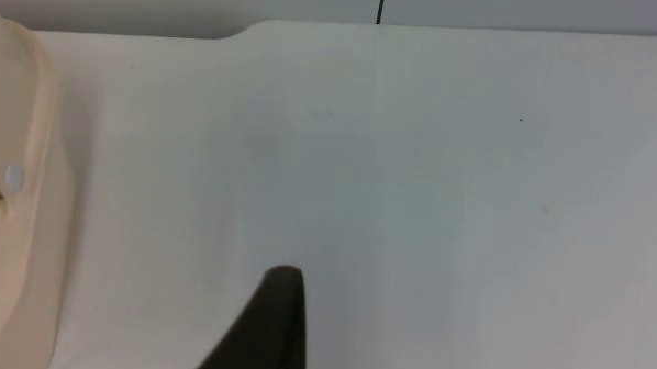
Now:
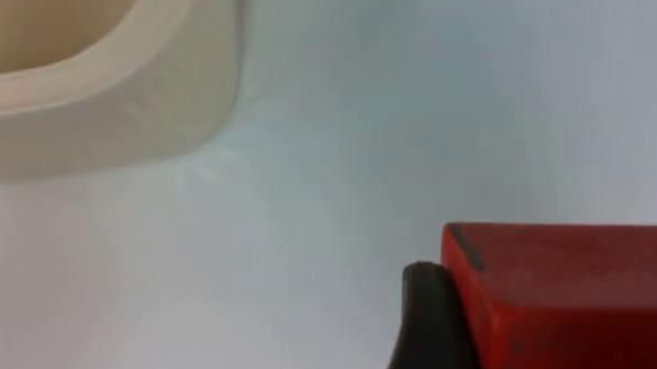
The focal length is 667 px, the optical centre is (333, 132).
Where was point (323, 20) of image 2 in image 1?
[140, 290]
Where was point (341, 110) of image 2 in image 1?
out of view
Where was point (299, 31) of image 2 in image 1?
[117, 299]
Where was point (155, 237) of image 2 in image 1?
out of view
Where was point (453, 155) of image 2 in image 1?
out of view
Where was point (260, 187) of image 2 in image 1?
out of view
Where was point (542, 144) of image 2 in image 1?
out of view
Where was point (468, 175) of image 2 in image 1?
out of view
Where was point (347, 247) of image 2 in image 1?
out of view
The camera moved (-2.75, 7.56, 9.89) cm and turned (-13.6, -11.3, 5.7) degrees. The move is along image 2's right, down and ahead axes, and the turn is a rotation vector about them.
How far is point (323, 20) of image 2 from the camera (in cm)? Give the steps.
In image 1: (140, 290)
Lens distortion: small
With the camera's turn undone = (140, 290) rotated by (13.6, 11.3, -5.7) degrees = (288, 137)
Shift in y = 137 - 20 = 117 px
Pixels from centre = 137 - 132 = 5 px
Depth = (focal length · move down - pixels from centre · move ahead) / shift = (667 · 7.56 - 5 · 9.89) / 117 = (5042.52 - 49.45) / 117 = 4993.07 / 117 = 42.7 cm
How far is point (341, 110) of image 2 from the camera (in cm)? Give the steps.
In image 1: out of view, so can't triangulate
Depth by eye ≈ 40.9 cm
